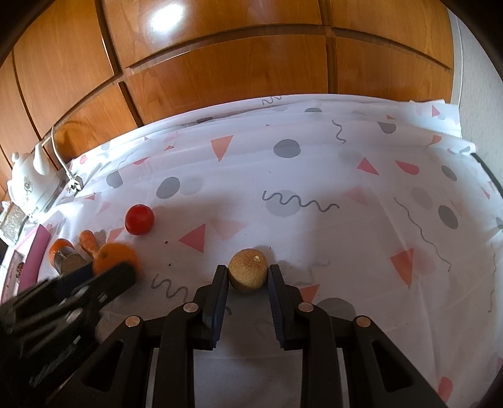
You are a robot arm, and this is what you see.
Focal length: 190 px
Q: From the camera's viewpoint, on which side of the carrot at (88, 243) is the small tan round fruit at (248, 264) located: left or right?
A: right
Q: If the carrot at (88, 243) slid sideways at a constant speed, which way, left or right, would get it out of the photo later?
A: right
